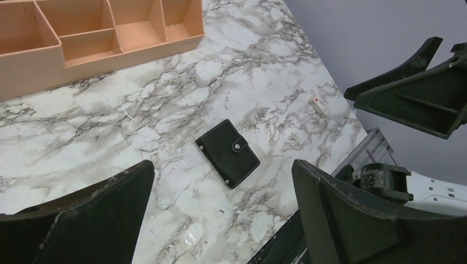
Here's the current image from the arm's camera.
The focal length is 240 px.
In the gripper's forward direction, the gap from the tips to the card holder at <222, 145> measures 17.3 centimeters.
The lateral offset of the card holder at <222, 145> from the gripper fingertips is 1.4 centimeters to the left.
